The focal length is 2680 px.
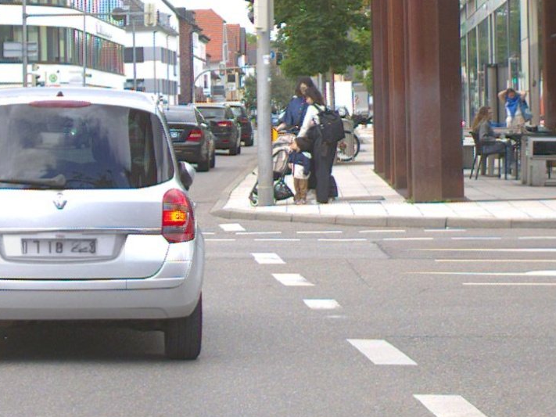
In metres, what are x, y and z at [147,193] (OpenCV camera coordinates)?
(-0.72, -0.08, 14.67)

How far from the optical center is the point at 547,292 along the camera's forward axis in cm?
2080

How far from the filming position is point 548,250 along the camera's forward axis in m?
25.9

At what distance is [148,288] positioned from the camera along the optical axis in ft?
47.9

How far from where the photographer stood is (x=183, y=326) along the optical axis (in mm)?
15144

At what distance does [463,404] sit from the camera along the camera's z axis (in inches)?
526

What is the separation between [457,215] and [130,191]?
1646 centimetres

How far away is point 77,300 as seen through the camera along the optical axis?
14540mm

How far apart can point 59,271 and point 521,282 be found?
7.69 metres

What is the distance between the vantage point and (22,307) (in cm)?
1456

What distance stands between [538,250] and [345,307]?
282 inches

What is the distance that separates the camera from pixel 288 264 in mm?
24034

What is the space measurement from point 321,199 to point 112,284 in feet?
67.9

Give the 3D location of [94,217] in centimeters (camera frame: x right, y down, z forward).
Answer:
(-100, 5, 1460)

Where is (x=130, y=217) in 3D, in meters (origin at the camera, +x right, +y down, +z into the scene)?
(-0.81, 0.05, 14.62)

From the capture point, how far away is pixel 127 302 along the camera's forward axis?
14580mm
